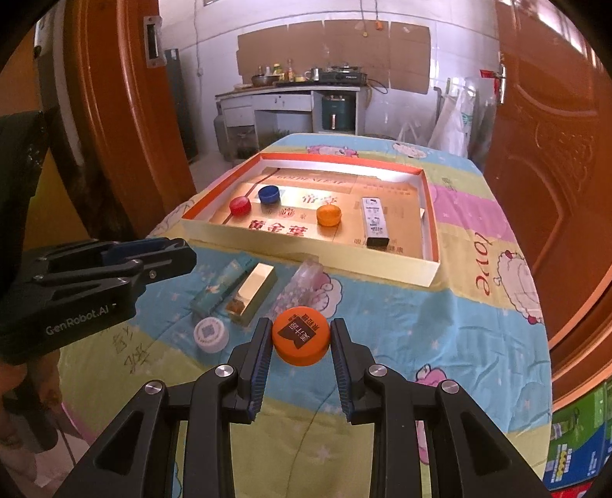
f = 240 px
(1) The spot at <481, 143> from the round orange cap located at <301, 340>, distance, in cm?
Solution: around 173.0 cm
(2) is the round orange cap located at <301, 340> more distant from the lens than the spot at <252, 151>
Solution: no
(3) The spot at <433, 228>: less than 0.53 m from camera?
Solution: yes
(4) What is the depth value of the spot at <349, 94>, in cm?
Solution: around 146.1 cm
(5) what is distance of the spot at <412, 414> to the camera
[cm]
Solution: around 5.2 cm
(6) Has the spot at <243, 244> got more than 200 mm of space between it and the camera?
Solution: yes
